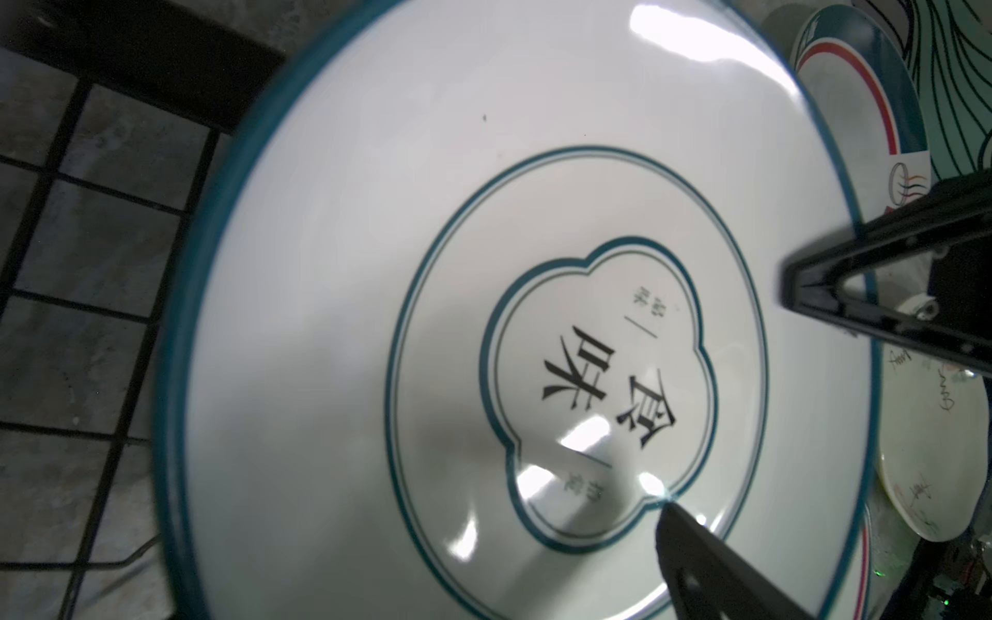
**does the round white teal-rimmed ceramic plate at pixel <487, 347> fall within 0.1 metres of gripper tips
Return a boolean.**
true

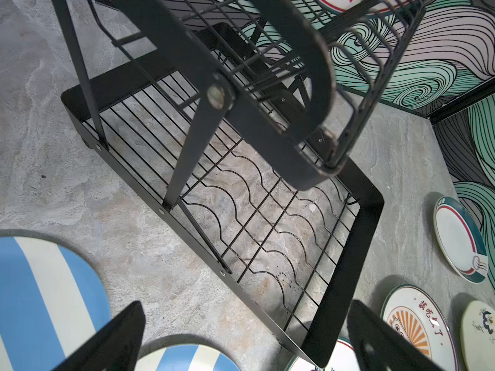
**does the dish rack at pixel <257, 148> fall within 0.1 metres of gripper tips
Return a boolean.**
true

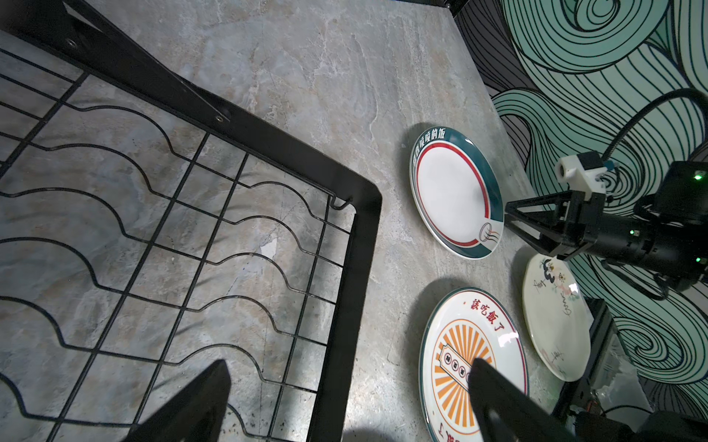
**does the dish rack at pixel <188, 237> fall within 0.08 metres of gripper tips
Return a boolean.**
false

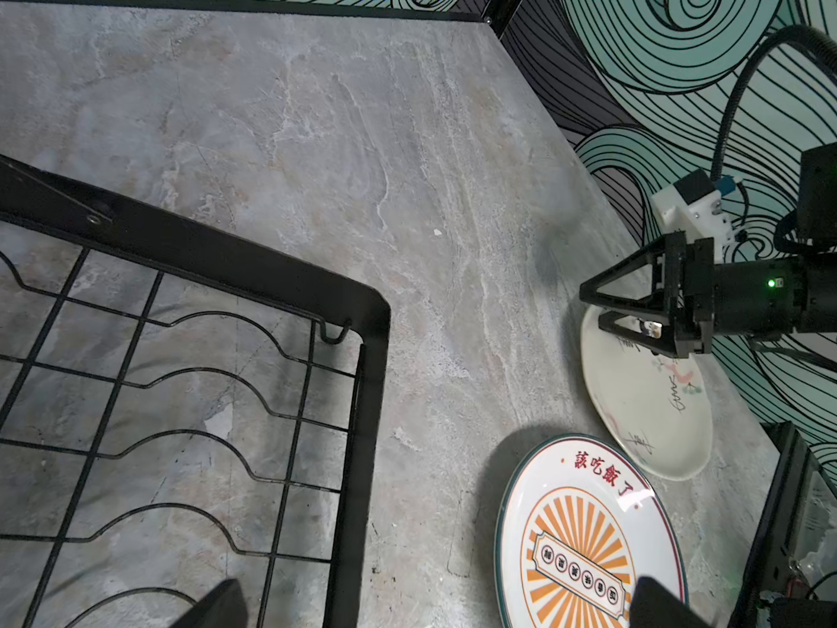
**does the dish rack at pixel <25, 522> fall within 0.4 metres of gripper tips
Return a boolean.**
true

